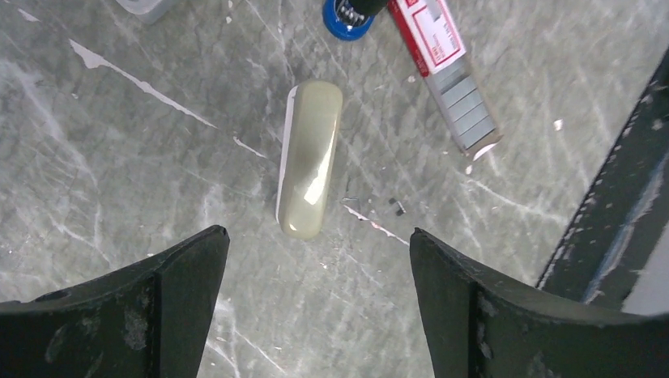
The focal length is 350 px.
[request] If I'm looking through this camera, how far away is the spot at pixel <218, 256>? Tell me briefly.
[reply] It's about 13.7 cm away.
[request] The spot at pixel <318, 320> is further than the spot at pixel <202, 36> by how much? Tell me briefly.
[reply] My estimate is 4.7 cm.
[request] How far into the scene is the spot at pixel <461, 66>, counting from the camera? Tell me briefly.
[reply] Depth: 29.2 cm.
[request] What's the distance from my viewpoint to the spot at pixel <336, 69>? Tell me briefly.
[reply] I'd estimate 26.7 cm.
